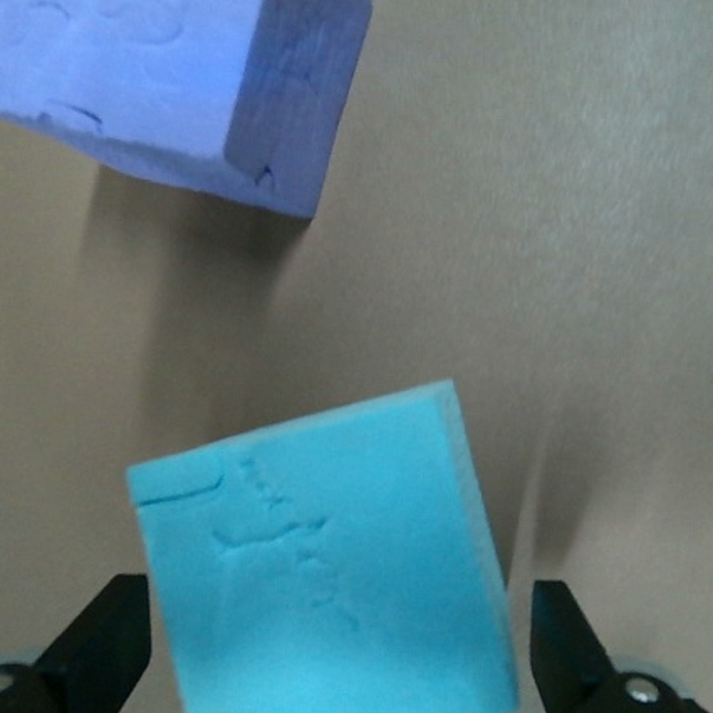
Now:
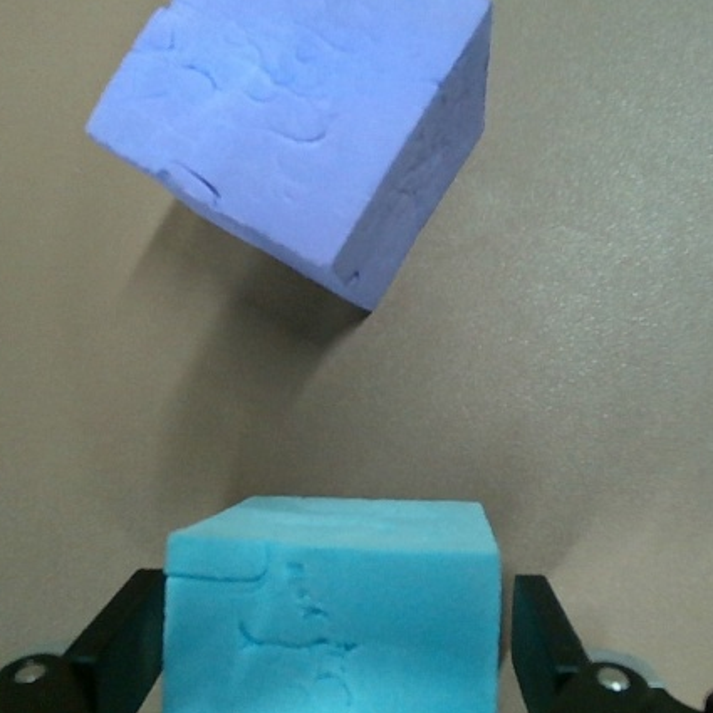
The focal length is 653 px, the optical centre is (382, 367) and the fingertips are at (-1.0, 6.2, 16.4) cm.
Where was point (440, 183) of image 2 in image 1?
[338, 67]
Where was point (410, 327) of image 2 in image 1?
[356, 226]
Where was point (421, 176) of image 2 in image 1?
[307, 57]
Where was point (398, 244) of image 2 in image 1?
[312, 137]
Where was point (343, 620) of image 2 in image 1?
[307, 501]
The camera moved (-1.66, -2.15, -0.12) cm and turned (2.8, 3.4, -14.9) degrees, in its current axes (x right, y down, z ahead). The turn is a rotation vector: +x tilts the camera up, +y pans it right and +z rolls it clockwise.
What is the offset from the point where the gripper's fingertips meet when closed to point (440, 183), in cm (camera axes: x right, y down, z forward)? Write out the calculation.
Same point in image 1: (338, 67)
Lens distortion: small
With the camera's turn undone = (338, 67) rotated by (-2.8, -3.4, 14.9) degrees = (374, 98)
Shift in y = 98 - 183 = -85 px
Pixels from centre = 98 - 367 = -269 px
Depth = (focal length * move down - pixels from centre * move ahead) / shift = (653 * (-2.15) - (-269) * (-0.12)) / (-85) = (-1403.95 - 32.28) / (-85) = -1436.23 / (-85) = 16.9 cm
Right of the camera = (x - centre x) * depth / focal length = (440 - 382) * 16.9 / 653 = 1.5 cm
Down from the camera = (y - centre y) * depth / focal length = (183 - 367) * 16.9 / 653 = -4.8 cm
From the fingertips = (right, down, depth) - fingertips = (1.5, -4.8, 16.9) - (-1.0, 6.2, 16.4) = (2.5, -11.0, 0.5) cm
If I closed now, would that point be between the fingertips? no
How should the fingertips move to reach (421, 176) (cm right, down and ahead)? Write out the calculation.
Same point in image 1: (307, 57)
Lens distortion: small
With the camera's turn undone = (307, 57) rotated by (-2.8, -3.4, 14.9) degrees = (347, 80)
Shift in y = 80 - 176 = -96 px
Pixels from centre = 80 - 367 = -287 px
Depth = (focal length * move down - pixels from centre * move ahead) / shift = (653 * (-2.15) - (-287) * (-0.12)) / (-96) = (-1403.95 - 34.44) / (-96) = -1438.39 / (-96) = 15.0 cm
Right of the camera = (x - centre x) * depth / focal length = (421 - 382) * 15.0 / 653 = 0.9 cm
Down from the camera = (y - centre y) * depth / focal length = (176 - 367) * 15.0 / 653 = -4.4 cm
From the fingertips = (right, down, depth) - fingertips = (0.9, -4.4, 15.0) - (-1.0, 6.2, 16.4) = (1.9, -10.6, -1.4) cm
If I closed now, would that point be between the fingertips? no
